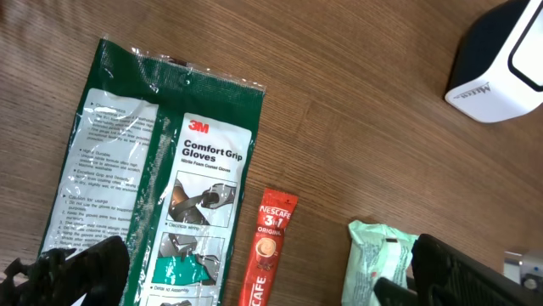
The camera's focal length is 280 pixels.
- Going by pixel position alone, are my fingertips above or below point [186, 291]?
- In the image, the fingertips are above point [186, 291].
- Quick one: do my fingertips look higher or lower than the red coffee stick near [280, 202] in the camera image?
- The fingertips are lower in the camera image.
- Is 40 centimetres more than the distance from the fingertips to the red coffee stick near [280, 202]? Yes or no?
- Yes
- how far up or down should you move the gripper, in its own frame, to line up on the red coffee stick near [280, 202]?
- It's 8 centimetres down.
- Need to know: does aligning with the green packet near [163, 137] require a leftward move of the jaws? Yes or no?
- Yes
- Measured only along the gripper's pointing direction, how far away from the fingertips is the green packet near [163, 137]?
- Looks like 13 centimetres.
